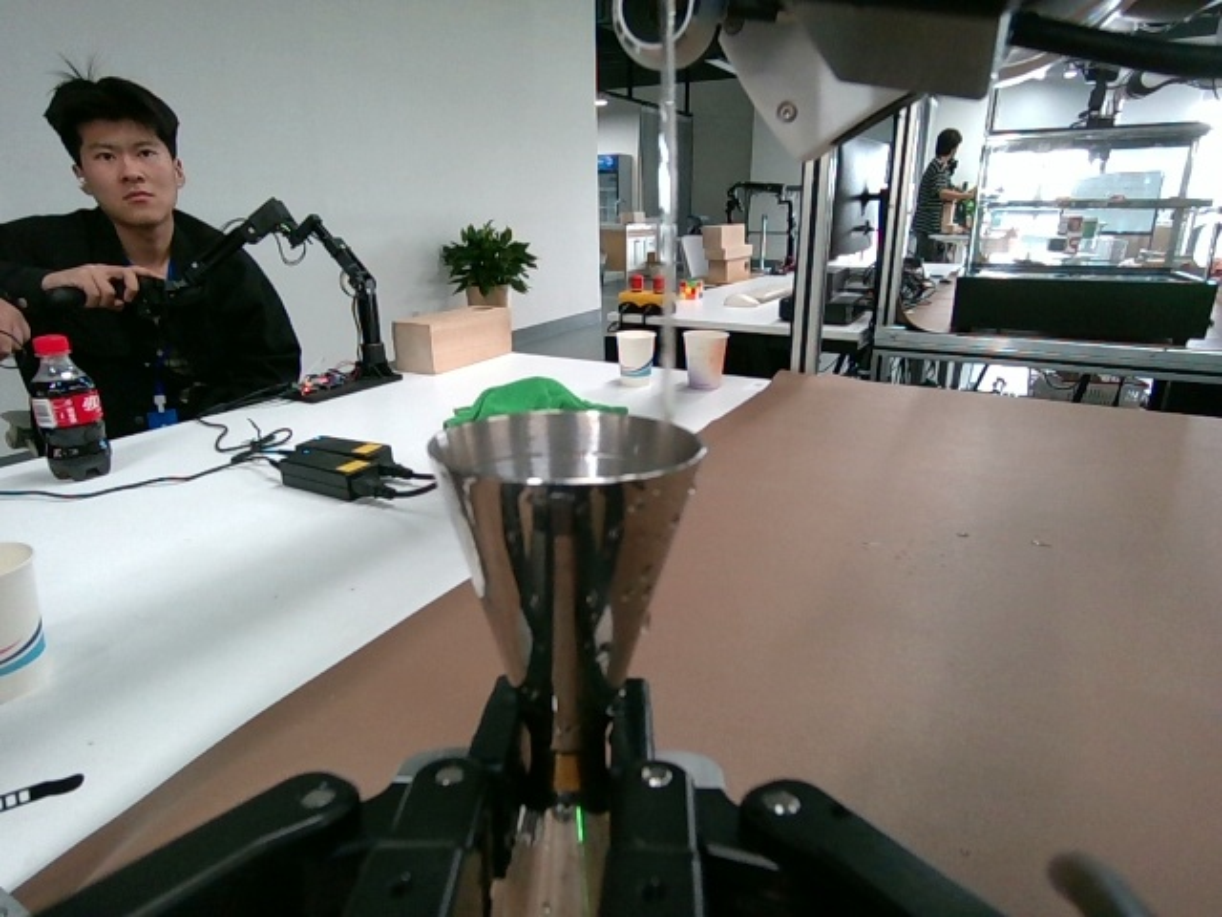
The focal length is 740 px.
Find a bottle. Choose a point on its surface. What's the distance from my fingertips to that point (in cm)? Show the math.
Where the fingertips would meet: at (570, 746), depth ≈ 16.4 cm
Bottle: at (65, 402), depth ≈ 80.2 cm
Forward = object depth − fingertip depth = 80.2 − 16.4 = 63.8 cm
Right of the fingertips ≈ -59.2 cm
Down from the fingertips ≈ -13.3 cm
Straight-line distance = √(forward² + right² + down²) = √(63.8² + (-59.2)² + (-13.3)²) = 88.0 cm
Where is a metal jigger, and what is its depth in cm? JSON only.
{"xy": [566, 501], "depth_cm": 10.9}
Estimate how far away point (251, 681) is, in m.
0.468
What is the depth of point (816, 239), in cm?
120.7
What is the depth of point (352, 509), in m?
0.745
